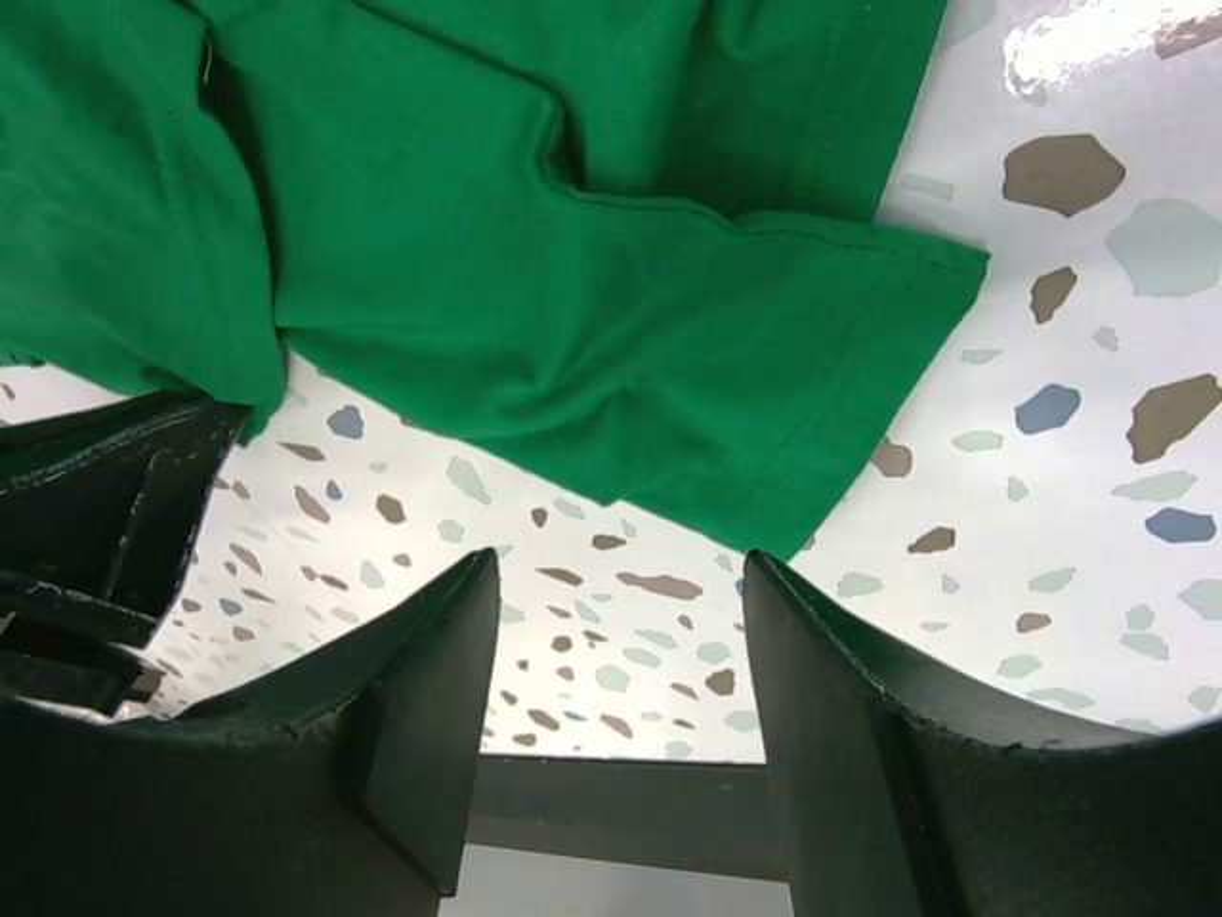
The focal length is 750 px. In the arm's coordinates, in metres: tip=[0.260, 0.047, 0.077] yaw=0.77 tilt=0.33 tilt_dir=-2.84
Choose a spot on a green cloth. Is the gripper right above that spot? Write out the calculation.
Green cloth: at (566, 228)
Spot straight below the gripper: (686, 397)
Gap right in the image ≈ -0.025 m
Gap up in the image ≈ 0.047 m
Image right, in the arm's axes = (cos(yaw), sin(yaw)) = (cos(0.77), sin(0.77)) = (0.718, 0.696)
Image up, in the arm's axes = (-sin(yaw), cos(yaw)) = (-0.696, 0.718)
Move = gap right · image right + gap up · image up = -0.025 · (0.718, 0.696) + 0.047 · (-0.696, 0.718) = (-0.051, 0.016) m
Target = tip + move = (0.260, 0.047) + (-0.051, 0.016) = (0.209, 0.063) m
Distance to move = √((-0.051)² + 0.016²) = 0.053 m
Lined up (within 0.02 m)? 0.053 ≥ 0.02, so no
